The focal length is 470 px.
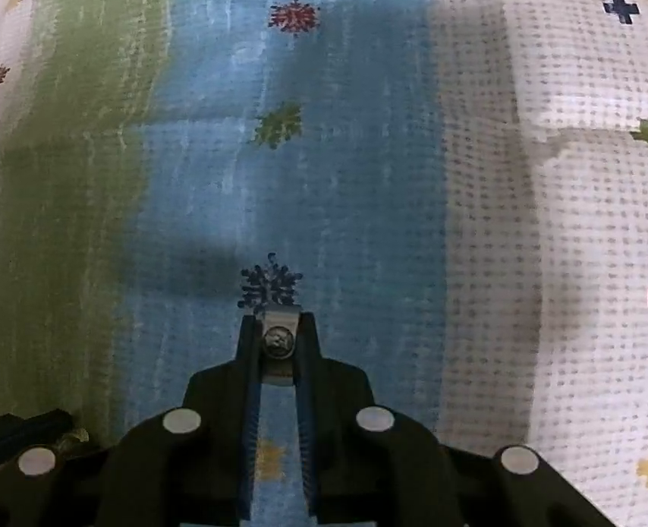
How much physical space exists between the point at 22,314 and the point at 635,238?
0.25 m

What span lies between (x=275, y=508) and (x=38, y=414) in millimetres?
103

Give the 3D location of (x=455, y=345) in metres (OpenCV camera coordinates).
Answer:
(0.042, 0.026, 0.142)

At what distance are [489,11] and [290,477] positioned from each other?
18.6 cm

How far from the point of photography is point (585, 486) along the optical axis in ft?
0.41

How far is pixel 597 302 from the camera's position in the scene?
134 mm

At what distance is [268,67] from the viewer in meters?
0.17

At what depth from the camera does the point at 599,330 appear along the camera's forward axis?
133 mm

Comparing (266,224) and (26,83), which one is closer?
(266,224)

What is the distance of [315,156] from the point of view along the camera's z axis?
0.526 feet

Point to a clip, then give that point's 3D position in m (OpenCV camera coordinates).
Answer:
(280, 341), at (-0.011, 0.019, 0.114)

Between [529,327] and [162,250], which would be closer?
[529,327]

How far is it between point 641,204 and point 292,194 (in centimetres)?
12.6

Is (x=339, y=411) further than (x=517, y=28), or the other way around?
(x=517, y=28)

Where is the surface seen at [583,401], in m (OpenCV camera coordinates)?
(0.085, 0.046, 0.130)

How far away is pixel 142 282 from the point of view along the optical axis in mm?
169

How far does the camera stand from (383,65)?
0.16m

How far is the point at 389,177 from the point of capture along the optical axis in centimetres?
15.4
